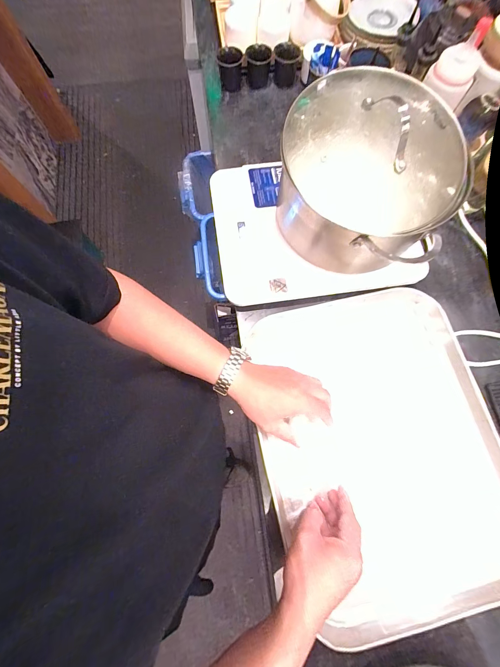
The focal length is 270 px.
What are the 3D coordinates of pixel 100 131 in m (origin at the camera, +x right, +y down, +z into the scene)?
(-0.942, -1.266, 1.719)

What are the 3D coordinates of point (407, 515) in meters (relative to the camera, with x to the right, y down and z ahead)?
(0.252, 0.290, 0.437)

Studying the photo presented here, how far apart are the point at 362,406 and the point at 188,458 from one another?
1.113ft

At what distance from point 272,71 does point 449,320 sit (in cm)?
66.9

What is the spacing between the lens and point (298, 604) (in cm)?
28.0

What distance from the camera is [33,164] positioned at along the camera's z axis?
1.459 m

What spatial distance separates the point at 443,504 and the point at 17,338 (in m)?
0.584

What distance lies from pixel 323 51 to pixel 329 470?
0.822m

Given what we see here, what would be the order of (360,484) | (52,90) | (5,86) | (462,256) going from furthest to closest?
(52,90) → (5,86) → (462,256) → (360,484)

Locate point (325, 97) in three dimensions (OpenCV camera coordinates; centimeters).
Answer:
(11.0, -34.7, 40.3)

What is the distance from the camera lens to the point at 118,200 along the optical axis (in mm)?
1754

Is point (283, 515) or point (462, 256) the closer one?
point (283, 515)

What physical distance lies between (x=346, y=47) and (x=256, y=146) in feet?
0.989

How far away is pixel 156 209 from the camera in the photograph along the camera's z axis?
1760 mm

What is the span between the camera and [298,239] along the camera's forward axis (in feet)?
1.510

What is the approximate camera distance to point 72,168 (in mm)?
1683

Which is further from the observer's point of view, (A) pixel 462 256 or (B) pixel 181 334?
(A) pixel 462 256

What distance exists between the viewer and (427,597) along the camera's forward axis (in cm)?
37.5

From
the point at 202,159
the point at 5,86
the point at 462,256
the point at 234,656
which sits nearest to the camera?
the point at 234,656

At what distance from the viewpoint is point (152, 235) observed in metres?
1.786

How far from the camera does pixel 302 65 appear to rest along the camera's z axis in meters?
0.613

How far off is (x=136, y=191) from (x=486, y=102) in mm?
1765

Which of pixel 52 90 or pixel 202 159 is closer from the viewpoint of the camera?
pixel 202 159
